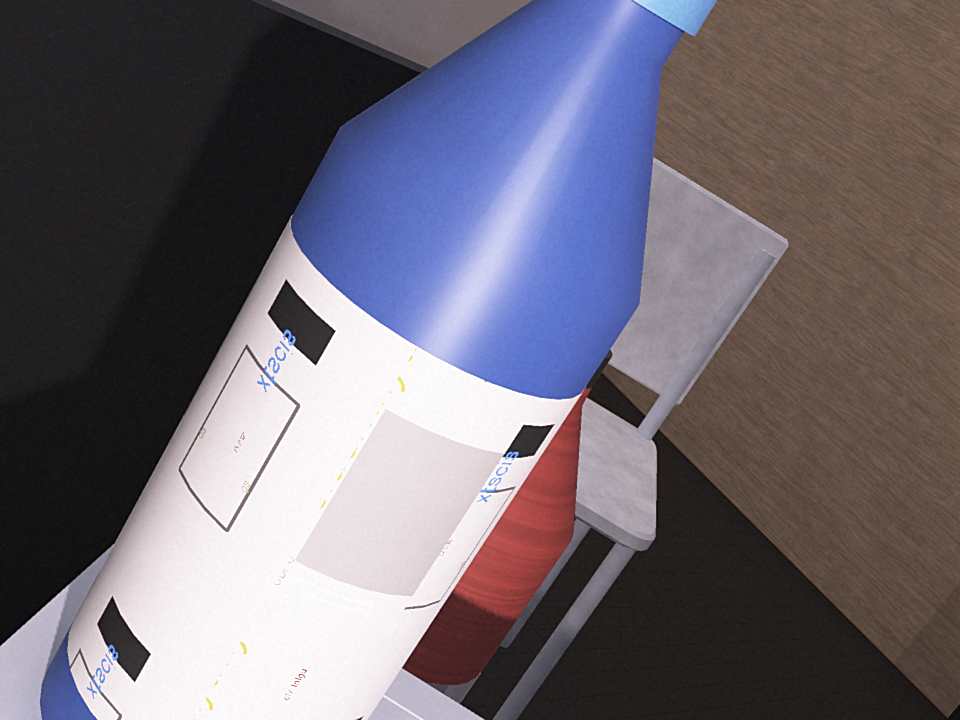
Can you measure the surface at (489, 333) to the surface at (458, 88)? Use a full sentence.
Measured point to point, the surface at (489, 333) and the surface at (458, 88) are 44 millimetres apart.

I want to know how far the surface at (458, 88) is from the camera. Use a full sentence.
Along the camera's viewing axis, the surface at (458, 88) is 225 millimetres out.

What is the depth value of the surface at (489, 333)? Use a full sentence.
The distance from the camera to the surface at (489, 333) is 221 millimetres.

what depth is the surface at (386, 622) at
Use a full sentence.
The range from the camera to the surface at (386, 622) is 249 millimetres.

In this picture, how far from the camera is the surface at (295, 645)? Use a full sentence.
The camera's distance to the surface at (295, 645) comes out to 243 millimetres.

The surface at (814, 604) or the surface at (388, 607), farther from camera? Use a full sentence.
Of the surface at (814, 604) and the surface at (388, 607), the more remote from the camera is the surface at (814, 604).

